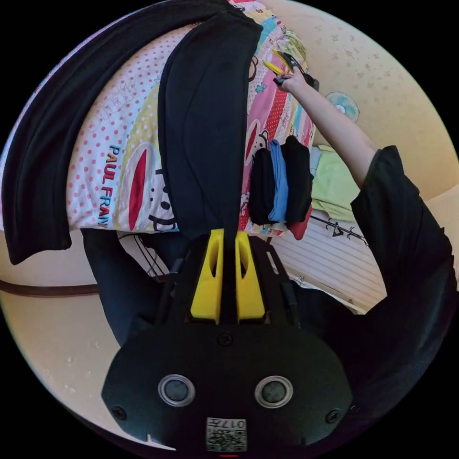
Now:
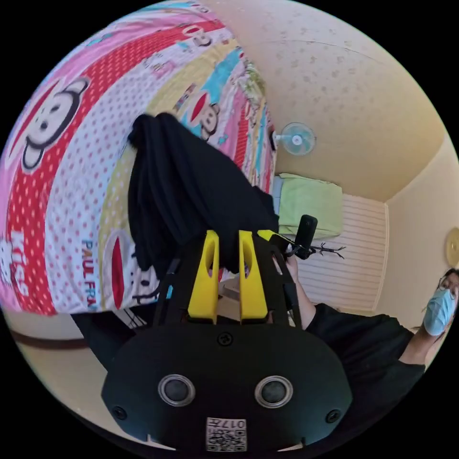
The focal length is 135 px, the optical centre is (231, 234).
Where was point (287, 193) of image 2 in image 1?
[324, 166]
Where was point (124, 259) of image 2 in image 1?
[147, 172]
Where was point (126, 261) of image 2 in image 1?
[149, 175]
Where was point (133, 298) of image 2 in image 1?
[150, 218]
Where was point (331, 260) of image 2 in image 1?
[357, 247]
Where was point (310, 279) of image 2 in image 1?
[332, 261]
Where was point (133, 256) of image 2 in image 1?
[157, 172]
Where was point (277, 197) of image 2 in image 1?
[313, 168]
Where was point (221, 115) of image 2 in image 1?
[259, 67]
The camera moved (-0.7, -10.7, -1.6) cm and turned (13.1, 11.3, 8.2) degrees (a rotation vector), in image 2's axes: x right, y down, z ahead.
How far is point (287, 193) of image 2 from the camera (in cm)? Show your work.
Match in image 1: (324, 166)
Lens distortion: too large to triangulate
Depth ~ 213.8 cm
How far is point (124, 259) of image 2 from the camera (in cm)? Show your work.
Match in image 1: (147, 172)
Lens distortion: too large to triangulate
Depth ~ 24.5 cm
